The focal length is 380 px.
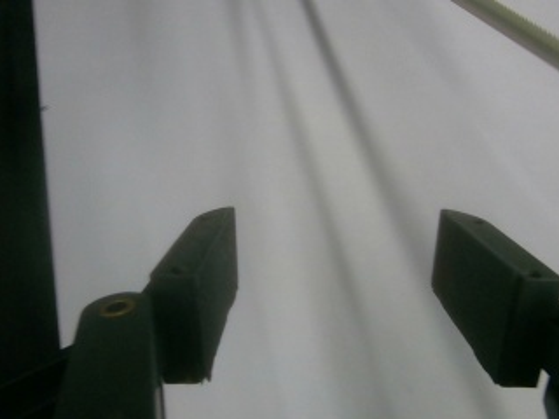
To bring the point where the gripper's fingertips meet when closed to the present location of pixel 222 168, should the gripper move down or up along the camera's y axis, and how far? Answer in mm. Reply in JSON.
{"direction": "up", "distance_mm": 32}

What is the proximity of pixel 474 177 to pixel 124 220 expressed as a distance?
8.87 inches

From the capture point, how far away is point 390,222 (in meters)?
0.23

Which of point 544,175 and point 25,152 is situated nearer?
point 25,152

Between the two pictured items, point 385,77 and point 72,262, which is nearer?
point 72,262

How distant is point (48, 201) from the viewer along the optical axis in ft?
0.71

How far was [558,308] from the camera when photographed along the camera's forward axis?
6.6 cm

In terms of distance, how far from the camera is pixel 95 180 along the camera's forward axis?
0.22 metres

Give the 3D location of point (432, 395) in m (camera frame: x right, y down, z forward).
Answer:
(0.084, 0.102, 0.203)

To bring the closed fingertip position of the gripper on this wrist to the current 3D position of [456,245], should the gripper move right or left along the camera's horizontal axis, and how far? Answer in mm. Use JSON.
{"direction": "right", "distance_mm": 27}

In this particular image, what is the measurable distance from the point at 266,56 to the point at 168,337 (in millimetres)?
231

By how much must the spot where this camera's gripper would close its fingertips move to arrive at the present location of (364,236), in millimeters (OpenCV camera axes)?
(36, 10, 118)

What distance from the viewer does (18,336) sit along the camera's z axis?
196 mm

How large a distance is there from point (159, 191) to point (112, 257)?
0.04 metres

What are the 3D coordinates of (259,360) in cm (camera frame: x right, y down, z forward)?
(-1.0, 8.0, 20.0)

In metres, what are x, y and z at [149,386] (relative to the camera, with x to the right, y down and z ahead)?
(-0.018, 0.024, 0.053)

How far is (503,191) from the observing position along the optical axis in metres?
0.25

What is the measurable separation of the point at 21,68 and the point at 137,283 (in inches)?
6.05

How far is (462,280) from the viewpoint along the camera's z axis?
0.278 feet

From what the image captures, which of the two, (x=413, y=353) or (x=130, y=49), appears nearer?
(x=413, y=353)

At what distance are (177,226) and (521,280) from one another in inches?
7.26

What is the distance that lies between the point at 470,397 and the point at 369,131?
0.17 m

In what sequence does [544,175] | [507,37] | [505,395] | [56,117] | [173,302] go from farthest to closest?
[507,37] > [544,175] > [56,117] > [505,395] > [173,302]

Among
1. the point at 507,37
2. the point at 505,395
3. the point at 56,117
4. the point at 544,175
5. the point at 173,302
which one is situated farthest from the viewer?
the point at 507,37

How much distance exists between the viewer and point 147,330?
6.3 cm

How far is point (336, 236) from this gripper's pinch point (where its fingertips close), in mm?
118

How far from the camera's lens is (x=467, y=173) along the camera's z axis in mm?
253
